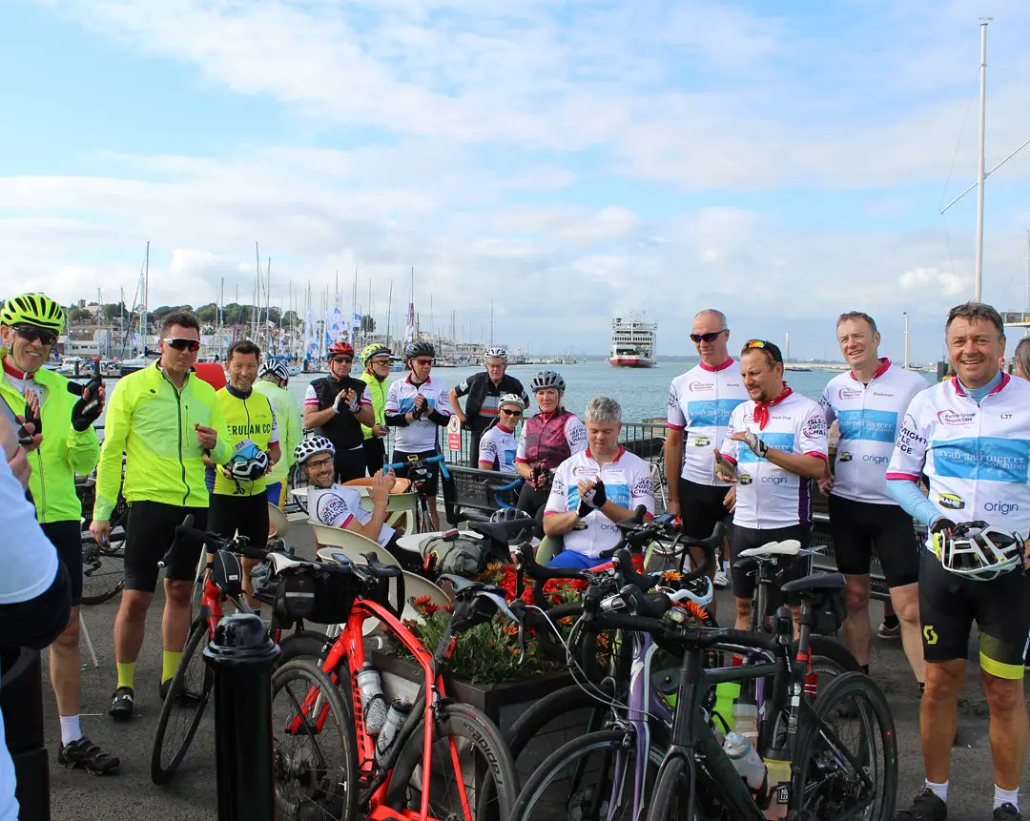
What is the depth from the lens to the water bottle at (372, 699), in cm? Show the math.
Edge pixels: (366, 663), (379, 733)
True span across the view ≈ 28.2 cm
Span in the image = sqrt((379 - 366)^2 + (733 - 663)^2) = 71 px
Focal length ≈ 870 px
Distance from the camera = focal length * true span / span in the image = 870 * 28.2 / 71 = 345.5 cm
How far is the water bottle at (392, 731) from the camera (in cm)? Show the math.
Edge pixels: (403, 701), (377, 761)
True span across the view ≈ 25.0 cm
Span in the image = sqrt((403 - 377)^2 + (761 - 701)^2) = 65 px
Distance from the camera = focal length * true span / span in the image = 870 * 25.0 / 65 = 334.6 cm
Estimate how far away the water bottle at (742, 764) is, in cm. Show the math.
Edge pixels: (728, 731), (763, 787)
True span across the view ≈ 23.2 cm
Span in the image = sqrt((763 - 728)^2 + (787 - 731)^2) = 66 px
Distance from the camera = focal length * true span / span in the image = 870 * 23.2 / 66 = 305.8 cm
